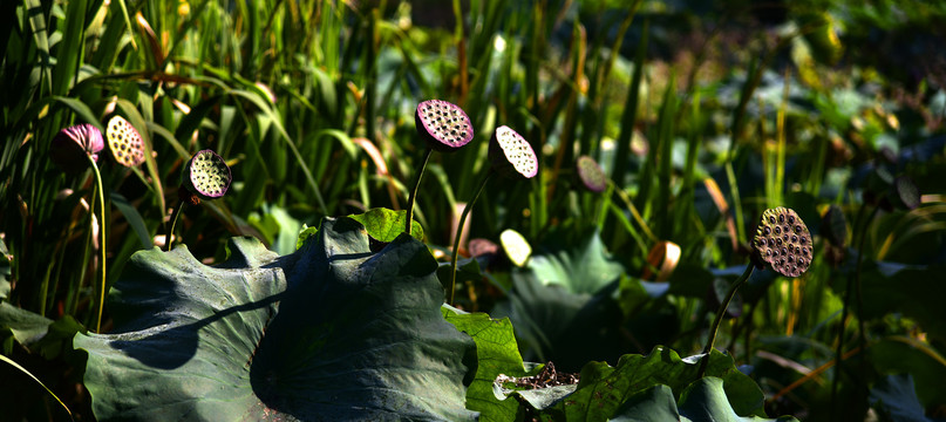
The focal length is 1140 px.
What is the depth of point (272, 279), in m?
1.493
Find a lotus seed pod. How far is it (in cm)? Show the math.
Location: (782, 243)
Endpoints: (770, 209), (794, 276)
Size in the image = √((794 − 770)² + (276 − 209)²) = 71 px
Actual size ≈ 9.0 cm
Distance = focal length × actual size ÷ size in the image = 1140 × 9.0 ÷ 71 = 144.5 cm
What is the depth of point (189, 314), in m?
1.433
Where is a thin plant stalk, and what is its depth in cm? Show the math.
Location: (102, 242)
Endpoints: (88, 155), (100, 331)
Size in the image = √((100 − 88)² + (331 − 155)²) = 176 px
Actual size ≈ 23.5 cm
Distance = focal length × actual size ÷ size in the image = 1140 × 23.5 ÷ 176 = 152.2 cm
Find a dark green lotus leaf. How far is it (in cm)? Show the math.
Location: (576, 264)
Endpoints: (529, 261), (623, 266)
Size in the image = √((623 − 529)² + (266 − 261)²) = 94 px
Actual size ≈ 19.0 cm
Distance = focal length × actual size ÷ size in the image = 1140 × 19.0 ÷ 94 = 230.4 cm
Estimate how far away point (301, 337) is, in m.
1.464
